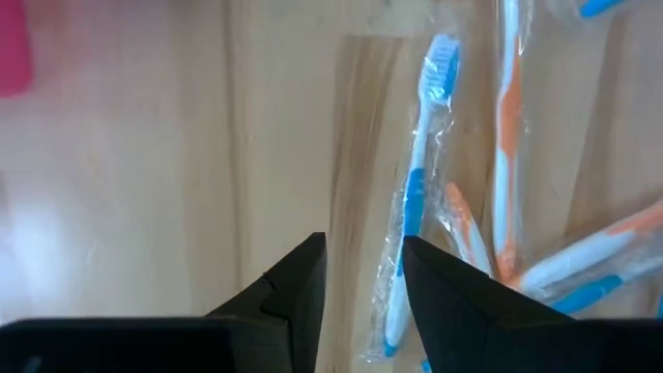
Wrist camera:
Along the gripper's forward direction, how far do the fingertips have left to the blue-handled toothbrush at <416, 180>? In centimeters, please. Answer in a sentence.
The approach-axis offset between the TCP and the blue-handled toothbrush at <416, 180> is 7.2 cm.
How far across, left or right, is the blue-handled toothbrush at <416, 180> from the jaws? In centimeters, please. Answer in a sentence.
For the fingers to line up with the blue-handled toothbrush at <416, 180>, the hand should shift 3.3 cm right.
